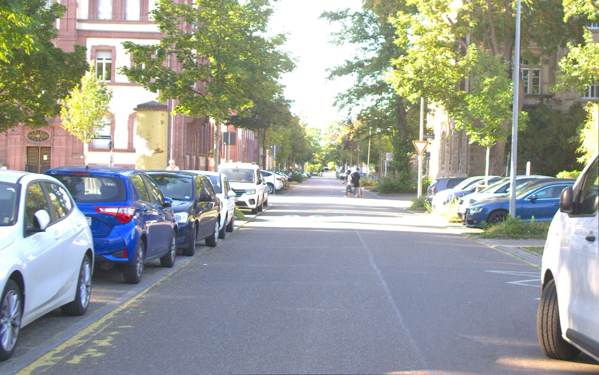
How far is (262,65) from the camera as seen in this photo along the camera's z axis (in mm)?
33751

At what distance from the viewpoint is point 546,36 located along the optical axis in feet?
214

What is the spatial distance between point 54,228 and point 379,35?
65.9 meters

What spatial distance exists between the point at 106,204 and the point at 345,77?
65439 mm

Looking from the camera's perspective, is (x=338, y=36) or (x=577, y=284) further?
(x=338, y=36)

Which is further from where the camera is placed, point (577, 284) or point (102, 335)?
point (102, 335)

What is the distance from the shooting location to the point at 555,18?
65.7 m

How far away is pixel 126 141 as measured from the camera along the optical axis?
7045 centimetres

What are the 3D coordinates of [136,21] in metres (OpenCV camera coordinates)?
(-10.62, -10.57, 70.37)

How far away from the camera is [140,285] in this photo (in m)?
14.0

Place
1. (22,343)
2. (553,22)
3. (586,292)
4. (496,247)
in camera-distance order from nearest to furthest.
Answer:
(586,292) < (22,343) < (496,247) < (553,22)

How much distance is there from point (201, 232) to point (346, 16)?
61475 millimetres

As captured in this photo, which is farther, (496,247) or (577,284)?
(496,247)

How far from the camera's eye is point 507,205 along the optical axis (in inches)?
1102

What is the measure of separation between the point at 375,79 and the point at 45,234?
71650 millimetres

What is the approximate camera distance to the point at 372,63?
76.9 metres

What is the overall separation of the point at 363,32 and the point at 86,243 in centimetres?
6585

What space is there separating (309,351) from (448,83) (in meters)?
39.6

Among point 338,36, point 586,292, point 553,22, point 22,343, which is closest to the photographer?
point 586,292

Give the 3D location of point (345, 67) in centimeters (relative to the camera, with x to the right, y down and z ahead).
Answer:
(351, -839, 7757)

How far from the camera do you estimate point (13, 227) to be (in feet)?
28.7

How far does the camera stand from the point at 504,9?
2631 inches

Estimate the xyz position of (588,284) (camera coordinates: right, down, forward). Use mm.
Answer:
(2130, 734, 7823)
